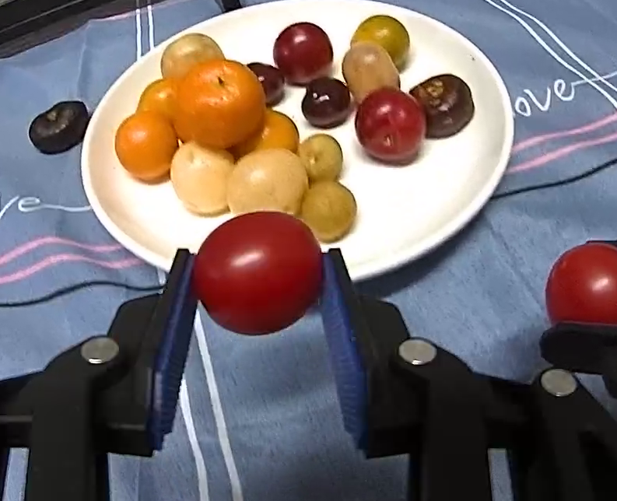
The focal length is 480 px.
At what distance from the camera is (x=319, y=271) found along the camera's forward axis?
4.57 inches

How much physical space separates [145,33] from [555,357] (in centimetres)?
43.4

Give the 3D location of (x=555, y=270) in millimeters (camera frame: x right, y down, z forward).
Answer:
(71, 9, 126)

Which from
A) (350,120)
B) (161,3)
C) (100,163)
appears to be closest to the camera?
(100,163)

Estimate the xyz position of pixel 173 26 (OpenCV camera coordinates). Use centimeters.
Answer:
(-12.8, -21.1, 40.6)

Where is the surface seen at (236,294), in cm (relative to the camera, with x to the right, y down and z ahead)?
(-1.6, 1.0, 10.8)

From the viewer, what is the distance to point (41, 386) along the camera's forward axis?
6.9 cm

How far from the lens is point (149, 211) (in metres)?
0.251

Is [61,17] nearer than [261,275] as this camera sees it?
No

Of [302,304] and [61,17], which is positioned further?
[61,17]

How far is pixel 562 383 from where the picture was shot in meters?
0.075

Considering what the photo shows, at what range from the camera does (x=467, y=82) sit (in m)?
0.277

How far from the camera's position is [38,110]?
33.5cm

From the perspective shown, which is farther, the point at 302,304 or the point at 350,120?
the point at 350,120

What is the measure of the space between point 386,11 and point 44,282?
295 millimetres

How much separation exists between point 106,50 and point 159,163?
21.1 cm

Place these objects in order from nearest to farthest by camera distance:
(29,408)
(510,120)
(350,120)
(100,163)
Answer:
1. (29,408)
2. (510,120)
3. (100,163)
4. (350,120)

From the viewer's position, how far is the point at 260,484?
178 mm

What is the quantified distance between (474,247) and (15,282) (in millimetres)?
248

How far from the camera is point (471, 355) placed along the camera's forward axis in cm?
20.1

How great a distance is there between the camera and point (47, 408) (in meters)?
0.065

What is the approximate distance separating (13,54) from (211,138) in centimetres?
35.7

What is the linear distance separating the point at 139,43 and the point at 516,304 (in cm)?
38.3
